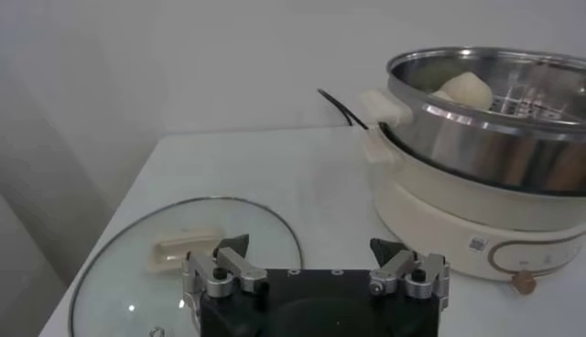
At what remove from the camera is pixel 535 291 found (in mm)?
375

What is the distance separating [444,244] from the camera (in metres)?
0.38

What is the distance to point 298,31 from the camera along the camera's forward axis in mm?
611

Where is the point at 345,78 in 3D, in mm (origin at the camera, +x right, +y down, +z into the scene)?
(115, -206, 677)

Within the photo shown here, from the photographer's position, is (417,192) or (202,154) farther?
(202,154)

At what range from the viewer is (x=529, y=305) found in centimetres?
36.0

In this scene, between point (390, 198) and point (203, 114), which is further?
point (203, 114)

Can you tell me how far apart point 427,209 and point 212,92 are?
49.9cm

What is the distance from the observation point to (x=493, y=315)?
35.0 cm

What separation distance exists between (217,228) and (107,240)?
0.588 feet

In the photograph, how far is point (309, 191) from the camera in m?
0.54

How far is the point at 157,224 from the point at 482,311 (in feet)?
1.47

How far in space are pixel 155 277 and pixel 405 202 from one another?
1.110ft

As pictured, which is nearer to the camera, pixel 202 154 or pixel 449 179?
pixel 449 179

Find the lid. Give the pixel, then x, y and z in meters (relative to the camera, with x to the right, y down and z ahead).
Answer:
(175,260), at (-0.144, 0.109, 0.362)

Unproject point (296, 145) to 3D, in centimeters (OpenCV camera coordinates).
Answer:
(0.4, -5.5, 67.5)

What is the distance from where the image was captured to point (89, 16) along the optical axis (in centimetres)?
55.5

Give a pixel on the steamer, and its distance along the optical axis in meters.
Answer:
(485, 138), 0.297 meters

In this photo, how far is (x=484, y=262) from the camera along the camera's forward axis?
1.192ft

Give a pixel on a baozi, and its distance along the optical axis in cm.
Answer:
[466, 89], 42.2 cm
